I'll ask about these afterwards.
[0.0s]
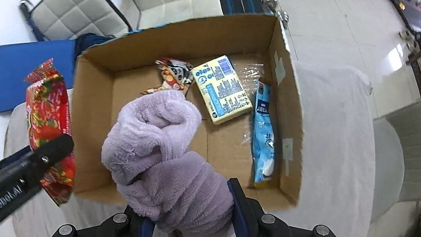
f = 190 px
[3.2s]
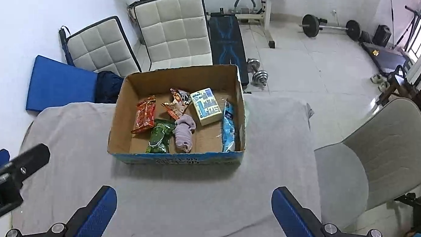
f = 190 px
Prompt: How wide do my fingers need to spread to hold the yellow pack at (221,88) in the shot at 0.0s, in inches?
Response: Around 2.5 inches, I'd say.

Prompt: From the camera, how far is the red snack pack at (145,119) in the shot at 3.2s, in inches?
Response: Approximately 21.4 inches.

